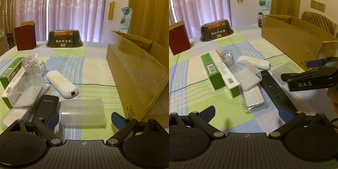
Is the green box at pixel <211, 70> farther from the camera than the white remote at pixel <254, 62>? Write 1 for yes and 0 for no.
0

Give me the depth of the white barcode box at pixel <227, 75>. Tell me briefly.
The depth is 233 millimeters.

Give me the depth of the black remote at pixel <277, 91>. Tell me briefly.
I'd say 232 millimeters.

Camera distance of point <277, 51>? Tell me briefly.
About 385 millimeters.

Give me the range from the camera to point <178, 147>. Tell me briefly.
That's 36 millimeters.

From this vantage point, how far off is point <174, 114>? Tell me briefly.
Point <174, 114> sits about 70 millimeters away.

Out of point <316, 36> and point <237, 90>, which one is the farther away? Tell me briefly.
Point <316, 36> is the farther one.

